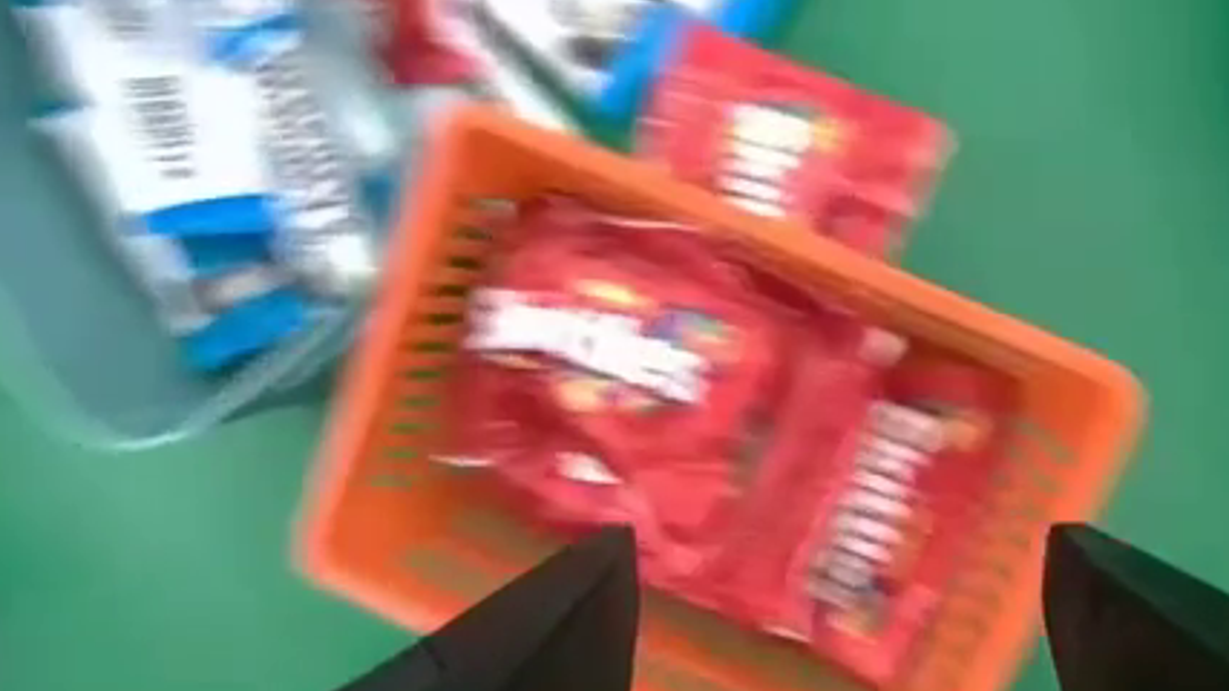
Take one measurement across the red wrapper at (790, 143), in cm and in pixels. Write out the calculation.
Physical size ≈ 7.5 cm
Opposite edges: (657, 89), (927, 198)
Size in the image = sqrt((927 - 657)^2 + (198 - 89)^2) = 291 px
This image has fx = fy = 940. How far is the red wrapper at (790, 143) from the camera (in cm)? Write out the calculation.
Distance = focal length * physical size / size in the image = 940 * 7.5 / 291 = 24.2 cm
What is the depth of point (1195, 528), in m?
0.24
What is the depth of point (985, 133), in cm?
24.3
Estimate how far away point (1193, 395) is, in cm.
23.8
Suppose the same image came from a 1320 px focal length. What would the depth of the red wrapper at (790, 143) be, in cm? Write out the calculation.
Distance = focal length * physical size / size in the image = 1320 * 7.5 / 291 = 34.0 cm
